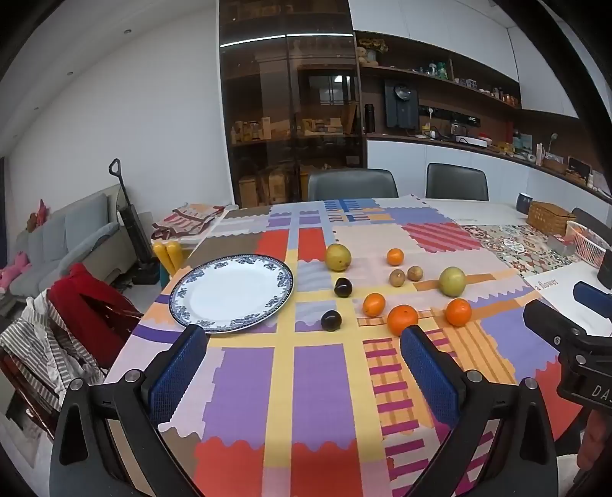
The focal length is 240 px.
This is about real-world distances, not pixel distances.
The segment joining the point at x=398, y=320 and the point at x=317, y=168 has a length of 52.1 in.
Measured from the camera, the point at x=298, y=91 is 45.7 in away.
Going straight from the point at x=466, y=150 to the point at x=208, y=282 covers 64.8 in.
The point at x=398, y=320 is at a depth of 10.4 in.
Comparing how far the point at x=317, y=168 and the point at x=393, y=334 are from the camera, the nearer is the point at x=393, y=334.
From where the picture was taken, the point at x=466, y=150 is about 45.4 in away.
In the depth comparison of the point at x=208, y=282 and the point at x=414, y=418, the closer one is the point at x=414, y=418.
